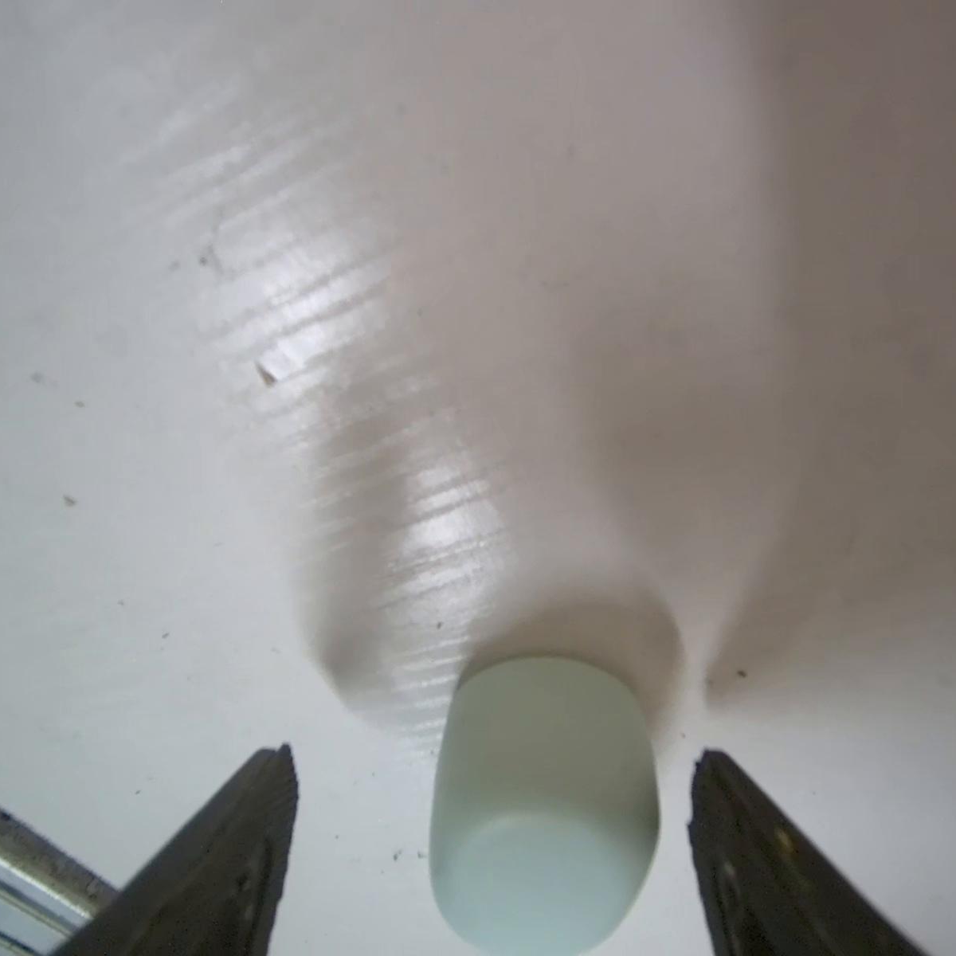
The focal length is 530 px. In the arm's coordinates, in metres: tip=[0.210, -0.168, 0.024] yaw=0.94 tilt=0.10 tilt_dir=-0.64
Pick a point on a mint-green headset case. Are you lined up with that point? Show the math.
Mint-green headset case: at (542, 793)
Where the gripper would land: (491, 778)
Offset right in the picture ≈ 0.007 m
Offset up in the picture ≈ 0.009 m, ignoring height (the point only appears below the landing spot because of the viewpoint)
Picture right, in the arm's axes = (cos(yaw), sin(yaw)) = (cos(0.94), sin(0.94)) = (0.590, 0.808)
Picture up, in the arm's axes = (-sin(yaw), cos(yaw)) = (-0.808, 0.590)
Move = offset right · picture right + offset up · picture up = 0.007 · (0.590, 0.808) + 0.009 · (-0.808, 0.590) = (-0.003, 0.011) m
Goal = tip + move = (0.210, -0.168) + (-0.003, 0.011) = (0.207, -0.157) m
Length of the move = √((-0.003)² + 0.011²) = 0.011 m
Lined up (within 0.02 m)? 0.011 < 0.02, so yes
